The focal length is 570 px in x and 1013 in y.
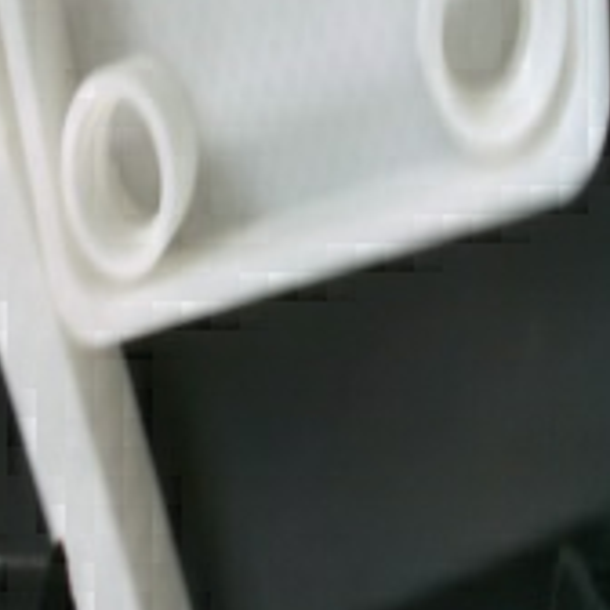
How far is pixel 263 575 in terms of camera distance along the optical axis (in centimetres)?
20.6

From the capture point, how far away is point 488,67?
0.556 ft

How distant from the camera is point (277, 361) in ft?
0.629

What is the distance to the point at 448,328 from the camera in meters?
0.186

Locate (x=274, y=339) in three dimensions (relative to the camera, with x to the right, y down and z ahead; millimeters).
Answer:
(-10, 6, 190)

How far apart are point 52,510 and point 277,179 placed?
0.090 metres

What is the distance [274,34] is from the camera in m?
0.172

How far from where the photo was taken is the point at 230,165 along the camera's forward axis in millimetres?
180

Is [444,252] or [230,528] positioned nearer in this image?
[444,252]

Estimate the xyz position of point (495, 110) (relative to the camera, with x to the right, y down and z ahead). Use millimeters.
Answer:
(51, -29, 157)

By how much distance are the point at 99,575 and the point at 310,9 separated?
0.386 ft

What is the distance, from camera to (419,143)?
17.6 cm

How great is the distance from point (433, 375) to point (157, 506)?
0.097 metres

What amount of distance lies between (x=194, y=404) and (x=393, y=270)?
0.237 ft

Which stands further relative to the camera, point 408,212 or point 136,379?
point 136,379

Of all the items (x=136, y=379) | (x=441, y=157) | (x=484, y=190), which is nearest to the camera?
(x=484, y=190)

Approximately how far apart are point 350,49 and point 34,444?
11.7cm

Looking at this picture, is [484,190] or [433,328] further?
[433,328]

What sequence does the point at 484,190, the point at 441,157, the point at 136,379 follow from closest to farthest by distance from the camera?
the point at 484,190 < the point at 441,157 < the point at 136,379

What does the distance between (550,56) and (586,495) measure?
88 mm

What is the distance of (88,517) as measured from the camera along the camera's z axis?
17.4cm

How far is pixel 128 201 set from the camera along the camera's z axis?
18.1 cm

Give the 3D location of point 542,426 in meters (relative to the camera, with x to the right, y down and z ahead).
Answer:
(0.077, 0.022, 0.190)
